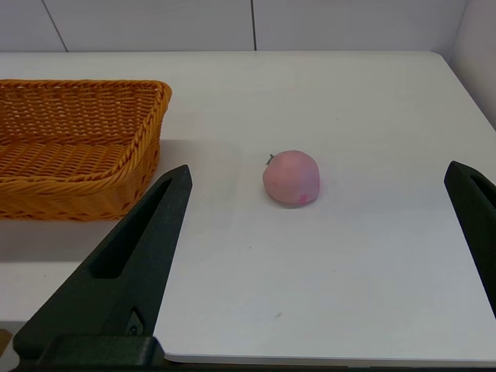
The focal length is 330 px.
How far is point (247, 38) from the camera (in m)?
0.651
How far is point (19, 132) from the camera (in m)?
0.431
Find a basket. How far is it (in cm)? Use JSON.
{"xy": [53, 144], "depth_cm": 43.1}
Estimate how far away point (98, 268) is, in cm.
8.0
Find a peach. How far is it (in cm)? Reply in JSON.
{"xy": [291, 177], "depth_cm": 32.9}
